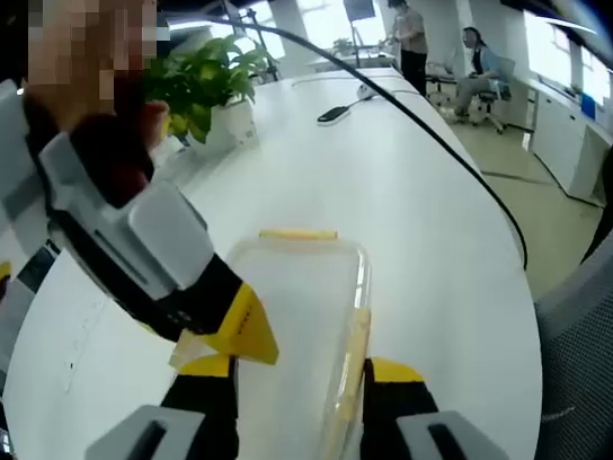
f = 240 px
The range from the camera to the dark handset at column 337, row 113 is 55.7 cm.
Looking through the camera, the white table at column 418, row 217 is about 26.2 cm away.
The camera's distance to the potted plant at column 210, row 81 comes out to 39.9 cm.
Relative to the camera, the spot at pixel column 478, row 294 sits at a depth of 17.6 cm.
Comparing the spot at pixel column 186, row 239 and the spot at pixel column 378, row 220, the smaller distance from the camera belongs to the spot at pixel column 186, row 239.
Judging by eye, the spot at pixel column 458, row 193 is 27.7 cm from the camera.
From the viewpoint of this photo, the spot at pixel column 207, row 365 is 8.5 cm away.
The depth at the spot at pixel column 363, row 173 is 34.9 cm.
